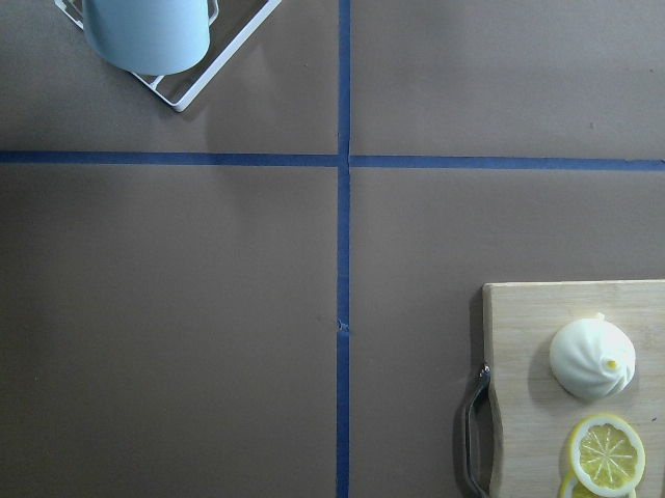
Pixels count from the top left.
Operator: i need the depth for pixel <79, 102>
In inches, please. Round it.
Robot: Somewhere near 15in.
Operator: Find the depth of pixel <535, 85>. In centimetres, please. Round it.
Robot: Estimated at 40cm.
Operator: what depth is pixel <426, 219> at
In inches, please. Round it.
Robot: The depth is 15in.
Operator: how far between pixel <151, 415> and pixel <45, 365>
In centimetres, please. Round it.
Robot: Around 9cm.
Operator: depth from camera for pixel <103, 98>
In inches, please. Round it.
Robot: Roughly 15in from the viewpoint.
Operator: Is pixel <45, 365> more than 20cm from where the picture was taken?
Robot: Yep
